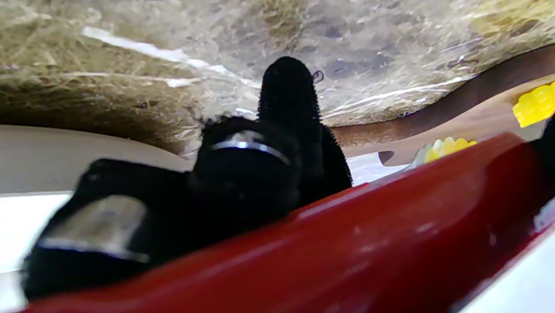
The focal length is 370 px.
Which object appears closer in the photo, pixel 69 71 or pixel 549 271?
pixel 69 71

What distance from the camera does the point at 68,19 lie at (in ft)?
0.31

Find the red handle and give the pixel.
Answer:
[300,265]

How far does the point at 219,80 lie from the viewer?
0.14 meters

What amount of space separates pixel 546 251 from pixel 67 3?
0.84 metres

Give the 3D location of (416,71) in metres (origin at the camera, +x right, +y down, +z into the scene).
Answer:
(0.067, -0.041, 0.169)

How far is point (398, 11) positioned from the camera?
11.8cm

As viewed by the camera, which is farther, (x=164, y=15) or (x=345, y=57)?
(x=345, y=57)

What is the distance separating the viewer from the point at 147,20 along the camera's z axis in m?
0.10

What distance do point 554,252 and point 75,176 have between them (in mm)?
831

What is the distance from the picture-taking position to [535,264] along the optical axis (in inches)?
26.32

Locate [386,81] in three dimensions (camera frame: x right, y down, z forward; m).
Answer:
(0.053, -0.037, 0.174)

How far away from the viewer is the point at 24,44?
4.03 inches

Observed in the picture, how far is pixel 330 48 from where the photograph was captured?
0.13 meters

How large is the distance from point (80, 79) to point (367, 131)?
171mm

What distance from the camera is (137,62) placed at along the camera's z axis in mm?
121

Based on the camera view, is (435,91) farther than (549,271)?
No

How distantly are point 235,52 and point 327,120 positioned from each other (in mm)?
104
